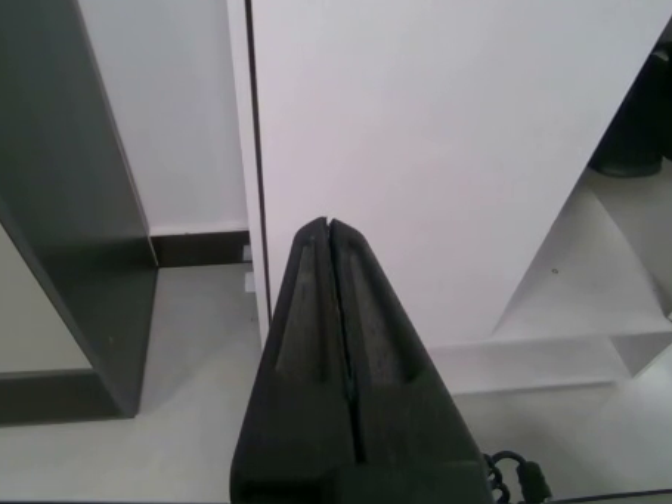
the point at (62, 291) range from camera: 44.2 centimeters
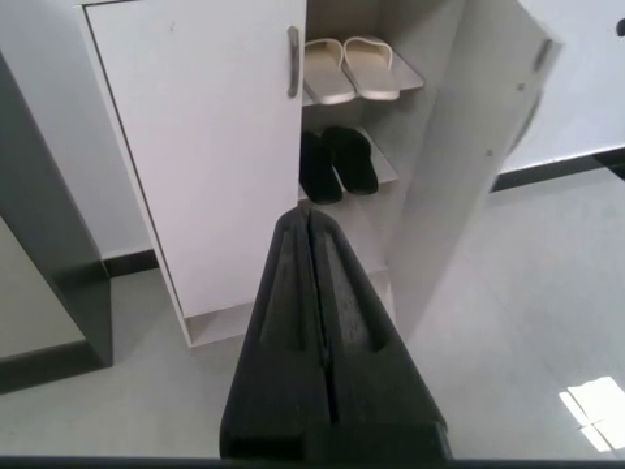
the point at (67, 319) range from camera: 80.0 centimeters
